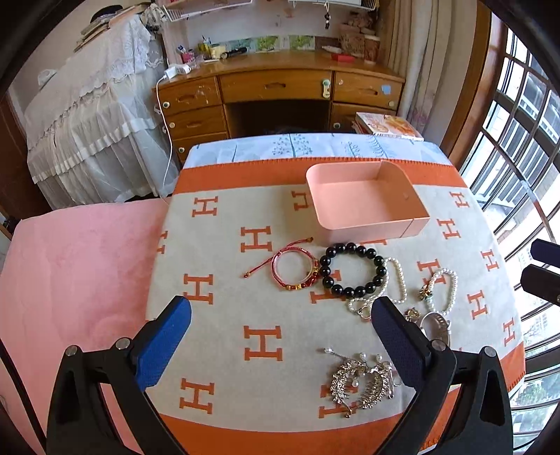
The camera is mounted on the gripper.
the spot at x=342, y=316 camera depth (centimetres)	25.0
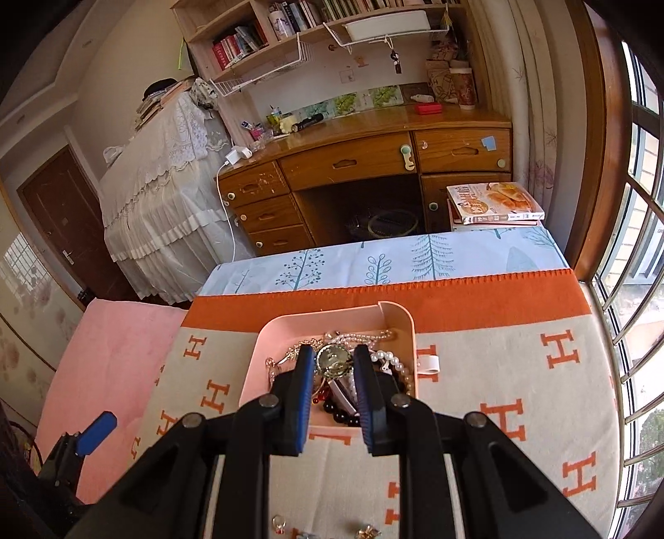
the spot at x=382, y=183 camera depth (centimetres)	114.4
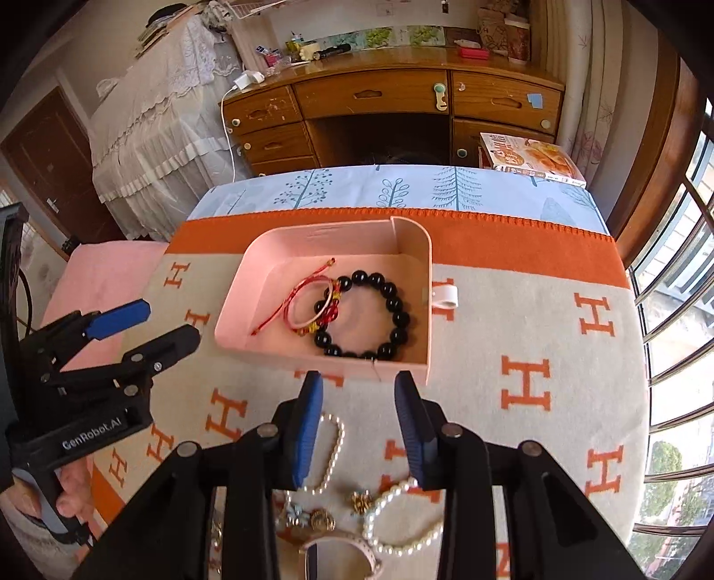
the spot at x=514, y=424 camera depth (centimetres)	17.1
